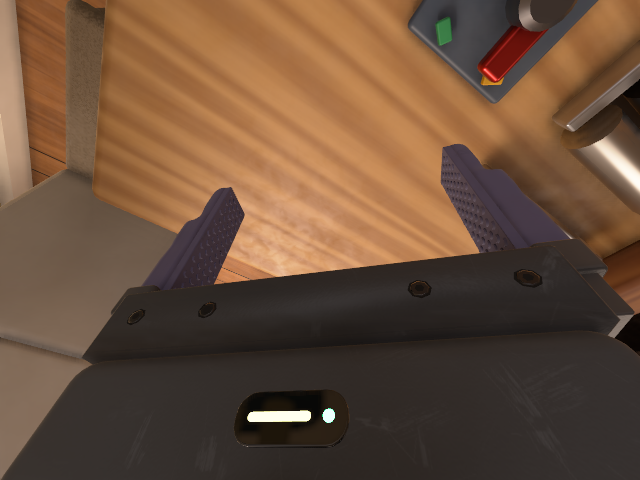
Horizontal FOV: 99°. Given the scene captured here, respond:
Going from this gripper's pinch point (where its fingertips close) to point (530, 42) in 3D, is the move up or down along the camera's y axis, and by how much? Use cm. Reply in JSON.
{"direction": "up", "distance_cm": 15.6}

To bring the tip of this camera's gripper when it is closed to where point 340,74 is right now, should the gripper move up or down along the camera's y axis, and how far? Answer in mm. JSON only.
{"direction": "up", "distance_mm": 177}

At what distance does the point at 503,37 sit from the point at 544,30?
0.107ft

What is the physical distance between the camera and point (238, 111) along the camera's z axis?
380mm

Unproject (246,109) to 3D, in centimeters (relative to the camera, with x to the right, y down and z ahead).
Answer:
(-10.1, -17.9, 37.7)

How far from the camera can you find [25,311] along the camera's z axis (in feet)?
1.71

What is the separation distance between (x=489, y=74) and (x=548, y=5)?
6.0cm

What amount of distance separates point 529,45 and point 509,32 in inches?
0.91

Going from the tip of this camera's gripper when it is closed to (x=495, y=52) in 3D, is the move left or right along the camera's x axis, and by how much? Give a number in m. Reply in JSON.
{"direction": "right", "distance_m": 0.164}

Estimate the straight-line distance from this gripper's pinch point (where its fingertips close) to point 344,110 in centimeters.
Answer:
26.6

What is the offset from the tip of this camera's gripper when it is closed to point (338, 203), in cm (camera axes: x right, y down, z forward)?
(2.4, -3.2, 31.9)

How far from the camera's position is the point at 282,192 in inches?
18.11

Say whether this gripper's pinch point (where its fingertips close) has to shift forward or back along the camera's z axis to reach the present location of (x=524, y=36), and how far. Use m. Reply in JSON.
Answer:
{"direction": "forward", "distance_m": 0.108}

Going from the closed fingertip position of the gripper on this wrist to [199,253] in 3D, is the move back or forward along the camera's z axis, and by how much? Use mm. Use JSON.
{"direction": "back", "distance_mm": 33}

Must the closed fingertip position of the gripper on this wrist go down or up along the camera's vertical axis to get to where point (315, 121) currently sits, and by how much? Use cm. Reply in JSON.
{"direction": "up", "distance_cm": 13.5}

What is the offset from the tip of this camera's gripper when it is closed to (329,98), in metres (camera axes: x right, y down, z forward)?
(0.005, -0.156, 0.213)

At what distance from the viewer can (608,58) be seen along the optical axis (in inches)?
12.57

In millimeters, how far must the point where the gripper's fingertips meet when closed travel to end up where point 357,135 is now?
274

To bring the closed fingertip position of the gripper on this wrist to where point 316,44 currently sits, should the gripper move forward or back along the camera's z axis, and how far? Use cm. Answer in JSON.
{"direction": "forward", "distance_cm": 17.6}

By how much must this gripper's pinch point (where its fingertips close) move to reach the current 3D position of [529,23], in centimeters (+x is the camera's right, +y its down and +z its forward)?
(17.6, -15.9, 9.1)
